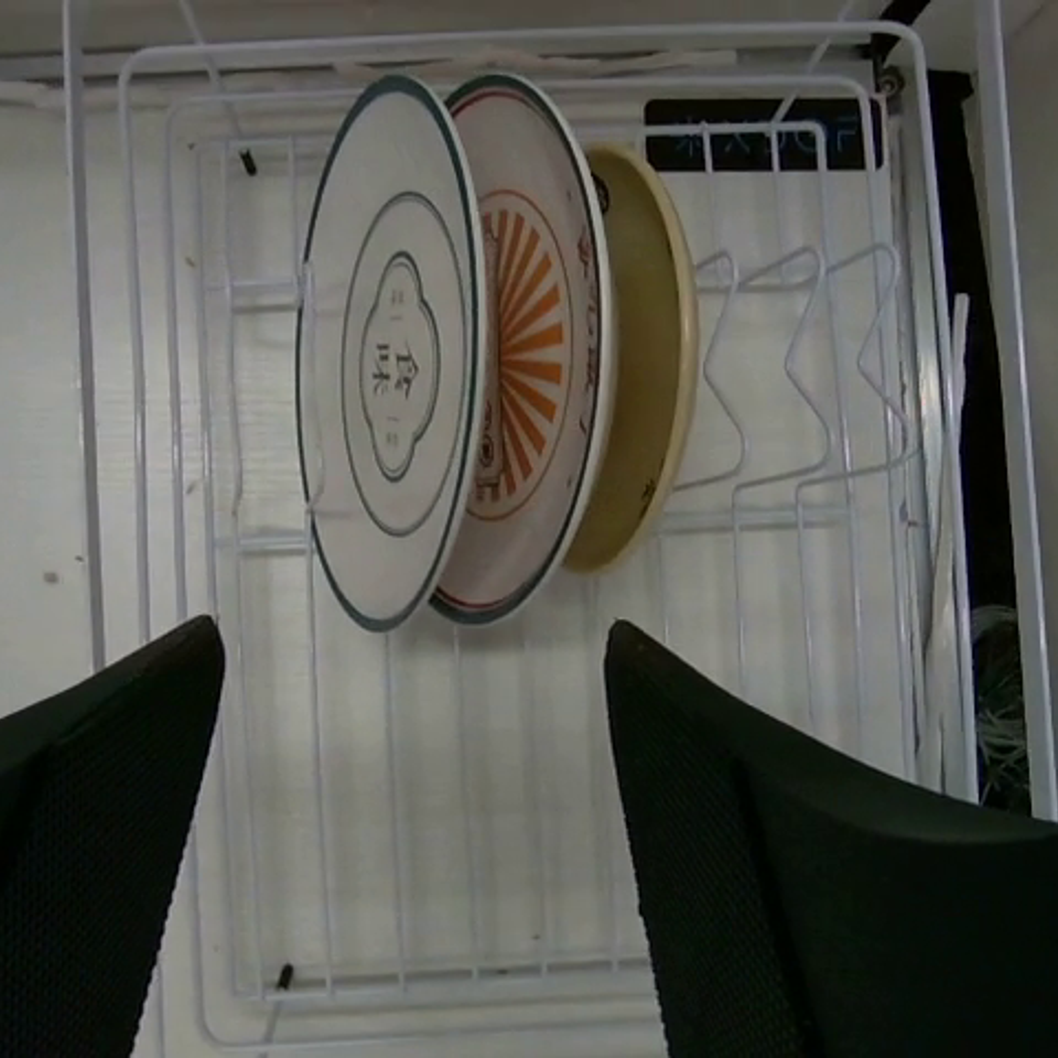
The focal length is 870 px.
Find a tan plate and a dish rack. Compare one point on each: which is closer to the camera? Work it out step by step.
Tan plate: pixel (653, 270), depth ≈ 26.9 cm
Dish rack: pixel (408, 865), depth ≈ 38.6 cm
Depths: 26.9 < 38.6
Closer to the camera: tan plate
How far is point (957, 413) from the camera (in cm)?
39.5
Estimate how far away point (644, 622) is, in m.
0.391
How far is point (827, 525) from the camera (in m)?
0.393
